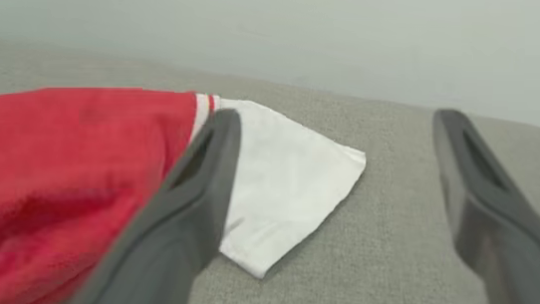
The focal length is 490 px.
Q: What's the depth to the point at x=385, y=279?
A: 0.27 m
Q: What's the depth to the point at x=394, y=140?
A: 0.39 m
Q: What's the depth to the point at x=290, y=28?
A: 0.62 m
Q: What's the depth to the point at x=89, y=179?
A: 0.25 m
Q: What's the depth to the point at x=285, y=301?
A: 0.26 m
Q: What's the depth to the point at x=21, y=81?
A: 0.40 m
